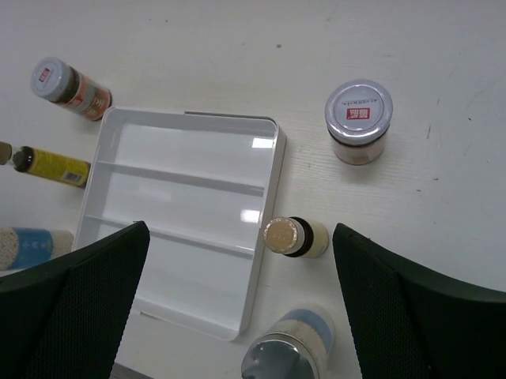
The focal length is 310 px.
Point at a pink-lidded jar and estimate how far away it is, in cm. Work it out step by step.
Pixel: (359, 108)
Edge pixels: (326, 122), (390, 122)
Size in pixels = 390 − 326 = 64 px
Real size ≈ 5.6 cm
Depth = focal length × real size ÷ size in pixels = 310 × 5.6 ÷ 64 = 27.1 cm
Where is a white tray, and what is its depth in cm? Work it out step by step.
Pixel: (195, 175)
Edge pixels: (154, 316), (197, 114)
Size in pixels = √((197 − 154)² + (316 − 114)²) = 207 px
Real size ≈ 27.3 cm
Depth = focal length × real size ÷ size in pixels = 310 × 27.3 ÷ 207 = 40.9 cm
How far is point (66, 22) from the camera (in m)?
0.584
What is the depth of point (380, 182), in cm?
36.0
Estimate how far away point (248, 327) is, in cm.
38.3
